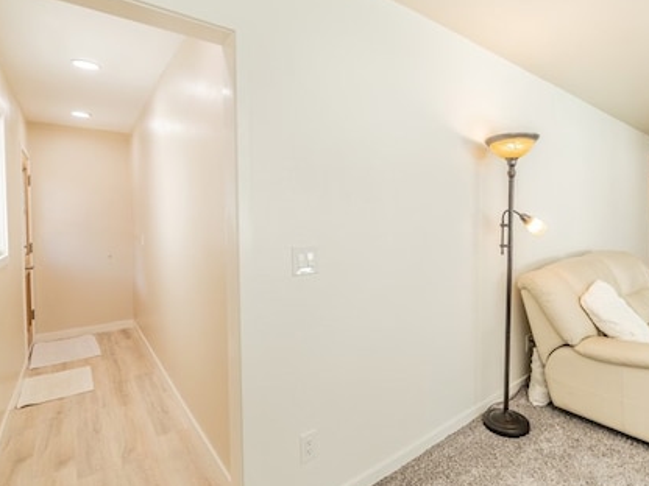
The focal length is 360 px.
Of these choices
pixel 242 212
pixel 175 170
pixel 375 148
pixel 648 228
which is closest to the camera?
pixel 242 212

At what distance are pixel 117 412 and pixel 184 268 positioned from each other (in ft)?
3.66

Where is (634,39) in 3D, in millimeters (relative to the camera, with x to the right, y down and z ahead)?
(1921, -1260, 1901)

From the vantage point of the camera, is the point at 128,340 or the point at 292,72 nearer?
the point at 292,72

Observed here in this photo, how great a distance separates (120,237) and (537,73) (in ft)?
15.7

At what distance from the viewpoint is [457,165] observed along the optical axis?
2018mm

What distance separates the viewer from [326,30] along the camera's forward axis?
4.98 feet

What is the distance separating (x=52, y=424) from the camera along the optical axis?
265 centimetres

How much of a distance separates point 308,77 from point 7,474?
8.28 feet

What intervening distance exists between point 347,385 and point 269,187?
3.15 ft

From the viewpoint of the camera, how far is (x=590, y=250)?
10.6 feet

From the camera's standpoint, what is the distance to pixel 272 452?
60.1 inches

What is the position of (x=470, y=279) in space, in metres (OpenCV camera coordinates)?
(0.92, 0.22, 2.15)

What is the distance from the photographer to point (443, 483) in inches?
68.7

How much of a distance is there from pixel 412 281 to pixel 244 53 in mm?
1305

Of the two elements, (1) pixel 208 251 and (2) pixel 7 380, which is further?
(2) pixel 7 380

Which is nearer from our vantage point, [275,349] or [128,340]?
[275,349]

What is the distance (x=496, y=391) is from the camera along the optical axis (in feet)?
7.85

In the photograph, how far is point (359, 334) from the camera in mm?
1712

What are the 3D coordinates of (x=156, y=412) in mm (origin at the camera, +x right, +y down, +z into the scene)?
(-1097, 1127, 2718)

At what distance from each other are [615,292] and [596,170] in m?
1.50

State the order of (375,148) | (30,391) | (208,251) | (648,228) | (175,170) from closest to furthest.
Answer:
(375,148)
(208,251)
(175,170)
(30,391)
(648,228)

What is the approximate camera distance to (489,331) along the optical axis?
230cm
